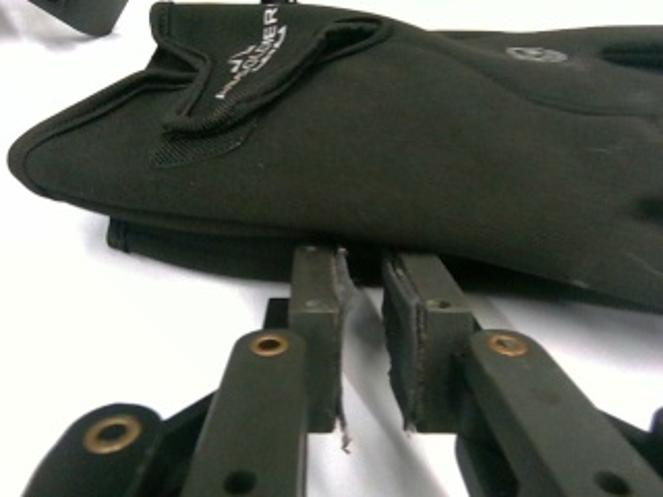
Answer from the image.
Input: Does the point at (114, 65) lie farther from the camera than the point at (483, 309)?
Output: yes
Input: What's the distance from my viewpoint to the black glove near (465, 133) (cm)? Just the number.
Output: 10.1
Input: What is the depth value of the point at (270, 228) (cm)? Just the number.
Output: 9.9
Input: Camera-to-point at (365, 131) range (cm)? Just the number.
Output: 10.1
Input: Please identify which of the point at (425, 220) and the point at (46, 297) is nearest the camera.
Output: point at (425, 220)
